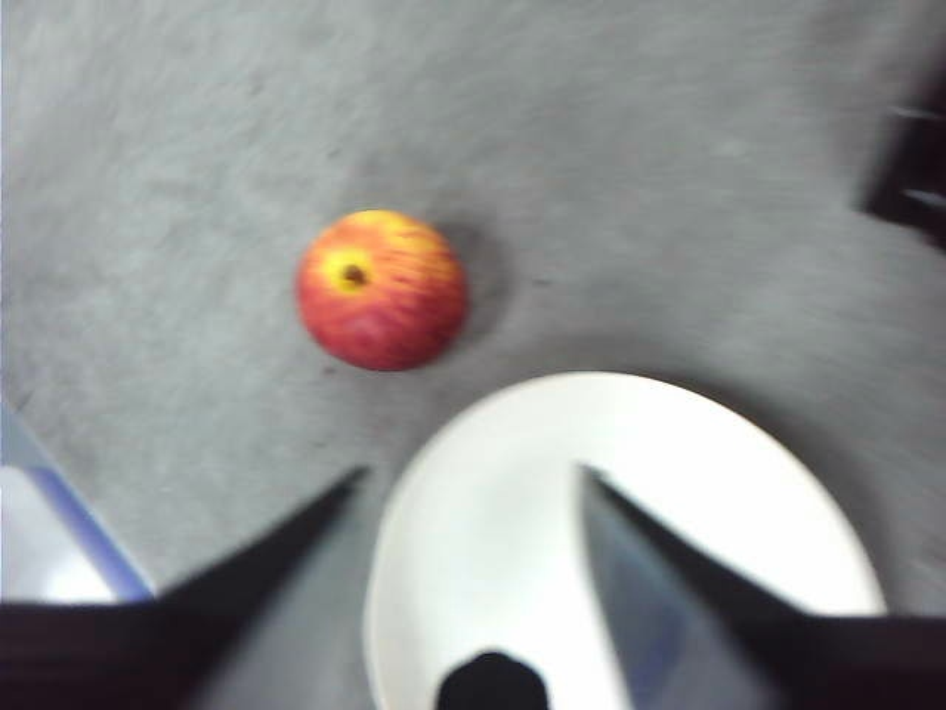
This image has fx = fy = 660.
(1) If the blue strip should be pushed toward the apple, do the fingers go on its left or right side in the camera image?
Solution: Left.
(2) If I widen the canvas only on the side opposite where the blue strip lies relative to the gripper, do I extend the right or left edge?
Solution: Right.
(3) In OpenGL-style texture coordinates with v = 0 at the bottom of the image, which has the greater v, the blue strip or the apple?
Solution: The apple.
